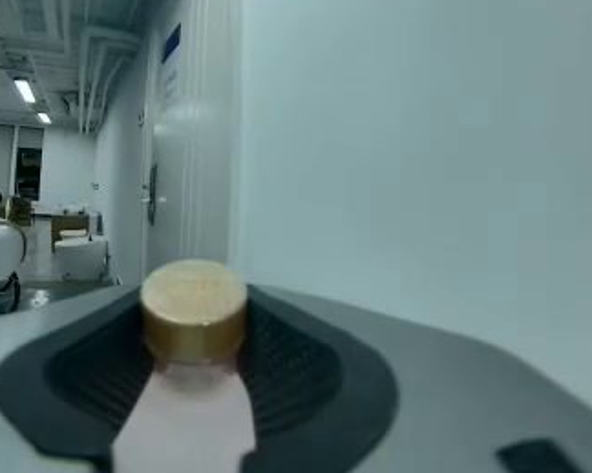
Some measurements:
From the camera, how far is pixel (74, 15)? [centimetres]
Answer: 116
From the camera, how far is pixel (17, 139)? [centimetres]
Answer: 237
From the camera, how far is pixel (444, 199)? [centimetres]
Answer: 34
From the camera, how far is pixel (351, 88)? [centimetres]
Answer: 41
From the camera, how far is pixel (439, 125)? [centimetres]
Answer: 33
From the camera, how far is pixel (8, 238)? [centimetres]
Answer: 8
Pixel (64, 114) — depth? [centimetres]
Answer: 245
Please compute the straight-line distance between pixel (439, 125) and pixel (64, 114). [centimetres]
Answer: 398
